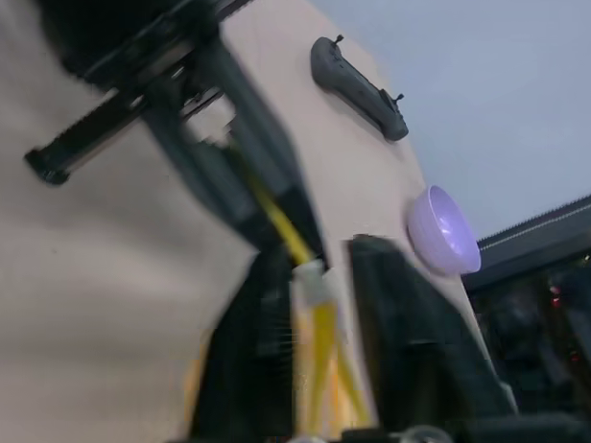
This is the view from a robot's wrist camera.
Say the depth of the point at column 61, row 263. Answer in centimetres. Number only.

18.8

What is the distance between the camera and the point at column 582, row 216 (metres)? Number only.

0.643

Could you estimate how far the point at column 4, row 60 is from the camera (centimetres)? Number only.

20.9

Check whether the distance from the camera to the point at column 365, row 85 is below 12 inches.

No

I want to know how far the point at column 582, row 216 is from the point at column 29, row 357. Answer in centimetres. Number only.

77.5

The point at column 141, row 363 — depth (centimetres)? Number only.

19.7

